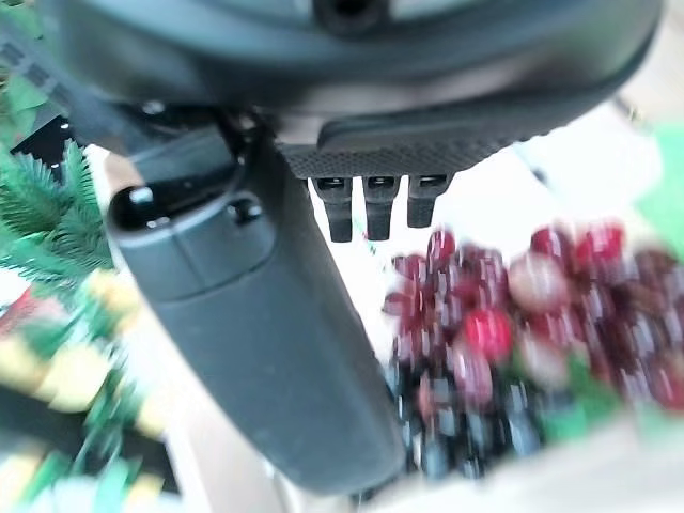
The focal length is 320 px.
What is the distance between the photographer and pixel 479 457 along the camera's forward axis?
14.7 cm

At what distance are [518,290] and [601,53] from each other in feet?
0.401

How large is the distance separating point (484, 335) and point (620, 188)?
11.5 cm

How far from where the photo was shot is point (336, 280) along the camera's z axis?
69 mm

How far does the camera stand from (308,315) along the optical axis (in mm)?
60

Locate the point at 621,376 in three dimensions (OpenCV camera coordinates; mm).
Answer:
(113, 45, 129)

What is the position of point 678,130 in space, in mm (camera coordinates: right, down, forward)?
(176, -70, 164)

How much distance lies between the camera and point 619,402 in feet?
0.435

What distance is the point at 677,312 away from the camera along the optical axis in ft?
0.400

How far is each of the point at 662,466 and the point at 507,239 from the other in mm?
124

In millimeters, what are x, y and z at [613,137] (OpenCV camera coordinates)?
(153, -72, 179)

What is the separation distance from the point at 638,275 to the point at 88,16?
18.6 cm

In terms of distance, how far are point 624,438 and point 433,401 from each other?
0.252 ft

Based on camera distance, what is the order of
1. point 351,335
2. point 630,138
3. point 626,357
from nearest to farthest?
point 351,335, point 626,357, point 630,138

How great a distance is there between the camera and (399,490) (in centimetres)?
17.0

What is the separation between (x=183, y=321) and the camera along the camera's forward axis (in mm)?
55

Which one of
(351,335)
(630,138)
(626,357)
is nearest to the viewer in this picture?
(351,335)

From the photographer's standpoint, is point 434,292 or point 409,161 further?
point 434,292

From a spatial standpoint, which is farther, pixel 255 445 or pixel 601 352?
pixel 601 352

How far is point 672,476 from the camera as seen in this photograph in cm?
12.5

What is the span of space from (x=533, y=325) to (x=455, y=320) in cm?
3.3

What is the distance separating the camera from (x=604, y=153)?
7.10 inches

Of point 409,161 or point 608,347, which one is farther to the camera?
point 608,347
